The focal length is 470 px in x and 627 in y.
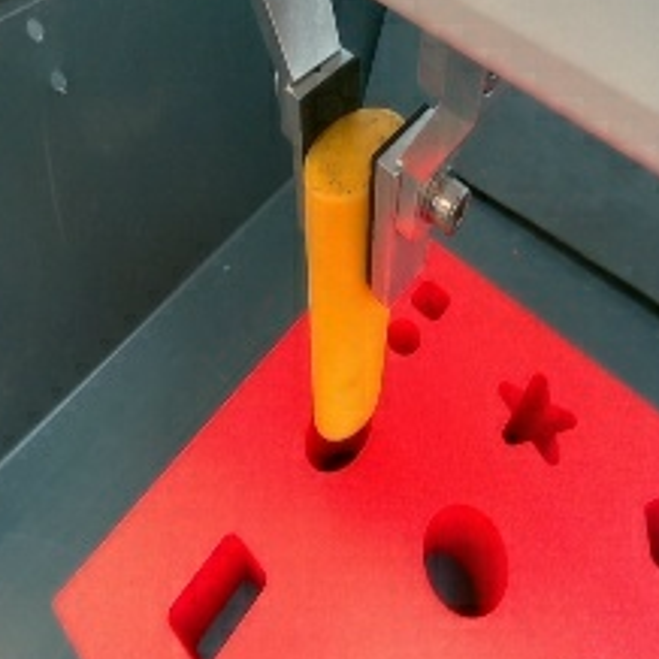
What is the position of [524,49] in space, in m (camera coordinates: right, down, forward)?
(0.029, -0.031, 0.069)

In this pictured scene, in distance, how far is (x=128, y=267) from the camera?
0.29 meters

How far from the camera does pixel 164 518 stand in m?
0.20

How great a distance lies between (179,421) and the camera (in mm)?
278

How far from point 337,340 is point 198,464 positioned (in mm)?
92

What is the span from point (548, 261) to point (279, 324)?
0.20 m

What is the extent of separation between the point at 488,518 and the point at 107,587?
0.16 metres

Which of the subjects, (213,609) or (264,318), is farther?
(264,318)

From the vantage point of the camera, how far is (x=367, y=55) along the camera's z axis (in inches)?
15.89

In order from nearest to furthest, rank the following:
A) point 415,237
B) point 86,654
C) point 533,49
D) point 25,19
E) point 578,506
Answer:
point 533,49
point 415,237
point 86,654
point 578,506
point 25,19

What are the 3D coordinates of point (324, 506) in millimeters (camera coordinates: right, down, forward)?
(-2, 58, 204)

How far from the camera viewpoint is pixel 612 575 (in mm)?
190

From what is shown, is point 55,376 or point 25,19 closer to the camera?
point 25,19

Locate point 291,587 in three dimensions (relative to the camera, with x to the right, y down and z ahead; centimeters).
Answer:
(-1.5, 7.8, 18.8)

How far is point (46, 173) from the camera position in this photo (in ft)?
0.82

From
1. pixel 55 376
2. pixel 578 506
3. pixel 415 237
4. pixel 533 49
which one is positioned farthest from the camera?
pixel 55 376

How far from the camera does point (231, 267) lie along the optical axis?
33.5 cm

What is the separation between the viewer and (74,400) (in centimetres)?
28.5

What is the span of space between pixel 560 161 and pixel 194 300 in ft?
0.88

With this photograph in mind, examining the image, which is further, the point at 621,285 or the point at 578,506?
the point at 621,285

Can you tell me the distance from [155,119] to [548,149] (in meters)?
0.27

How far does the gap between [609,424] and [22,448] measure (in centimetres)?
31.4

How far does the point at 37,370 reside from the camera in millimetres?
270
